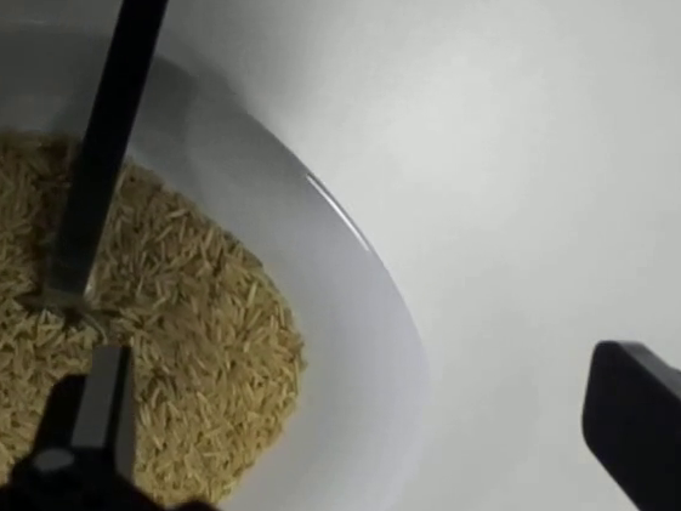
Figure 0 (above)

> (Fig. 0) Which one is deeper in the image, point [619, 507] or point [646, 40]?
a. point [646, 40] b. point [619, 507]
b.
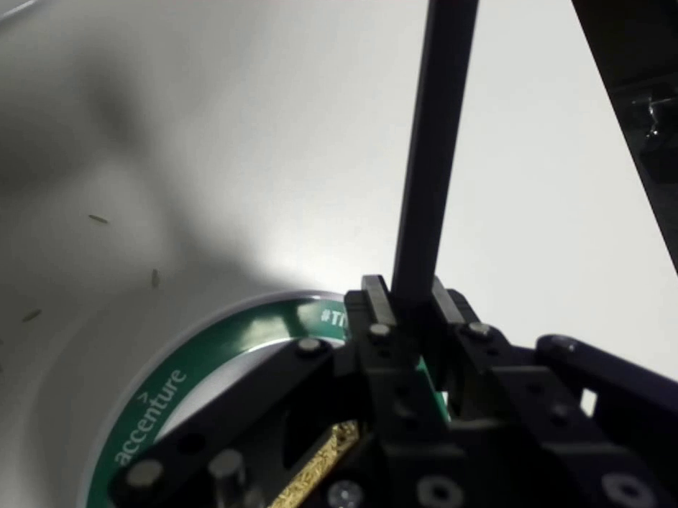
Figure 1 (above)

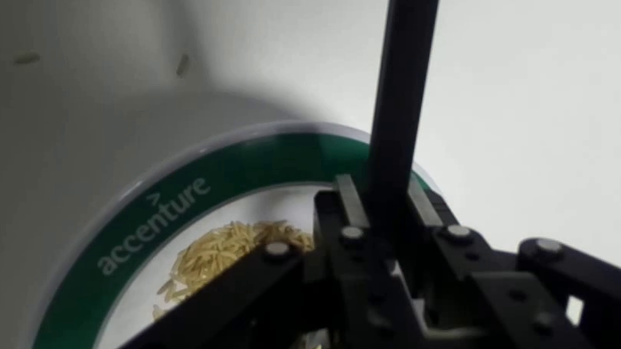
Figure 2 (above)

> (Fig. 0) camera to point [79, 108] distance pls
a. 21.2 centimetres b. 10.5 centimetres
a.
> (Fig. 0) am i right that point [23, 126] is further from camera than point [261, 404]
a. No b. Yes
a.
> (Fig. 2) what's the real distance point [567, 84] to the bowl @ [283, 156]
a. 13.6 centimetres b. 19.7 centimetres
b.
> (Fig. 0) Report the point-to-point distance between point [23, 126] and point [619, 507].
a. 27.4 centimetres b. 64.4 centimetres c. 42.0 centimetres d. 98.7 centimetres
a.
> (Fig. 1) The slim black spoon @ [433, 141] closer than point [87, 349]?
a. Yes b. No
a.
